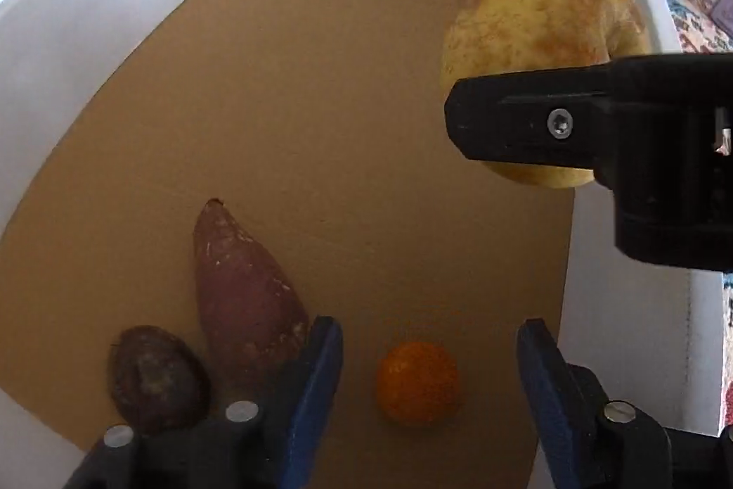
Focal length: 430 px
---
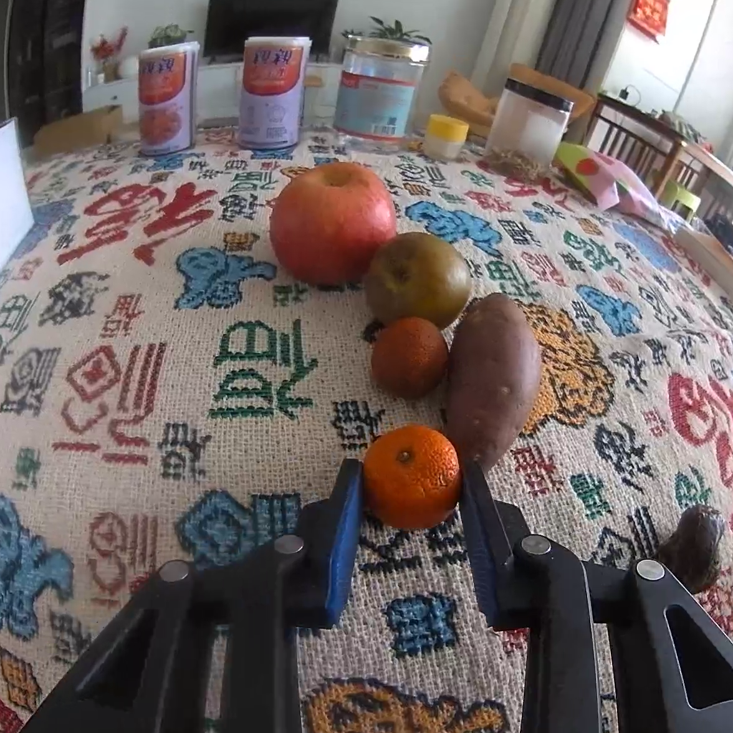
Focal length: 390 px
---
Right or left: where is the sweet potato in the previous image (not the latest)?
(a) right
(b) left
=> b
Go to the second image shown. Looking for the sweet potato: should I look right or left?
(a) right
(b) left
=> a
